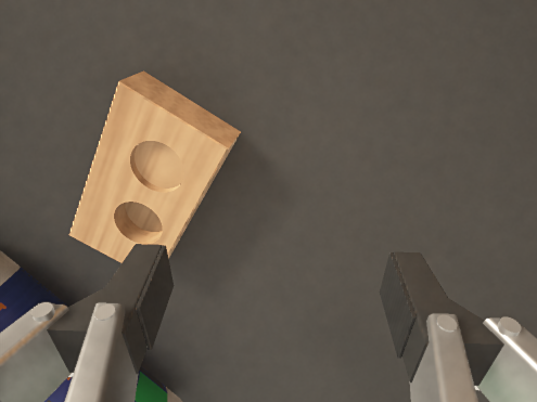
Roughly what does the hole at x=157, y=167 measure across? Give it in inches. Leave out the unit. 0.8
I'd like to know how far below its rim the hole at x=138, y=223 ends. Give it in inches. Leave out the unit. 0.3
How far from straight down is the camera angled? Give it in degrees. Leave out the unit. 32
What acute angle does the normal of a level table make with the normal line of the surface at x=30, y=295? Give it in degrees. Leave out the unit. 66
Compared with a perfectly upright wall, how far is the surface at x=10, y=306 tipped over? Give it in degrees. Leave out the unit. 4
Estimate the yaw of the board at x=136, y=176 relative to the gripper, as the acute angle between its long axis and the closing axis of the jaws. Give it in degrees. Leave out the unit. 61
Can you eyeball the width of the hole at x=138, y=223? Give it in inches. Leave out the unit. 0.8
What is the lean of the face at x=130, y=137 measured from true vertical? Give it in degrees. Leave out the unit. 90
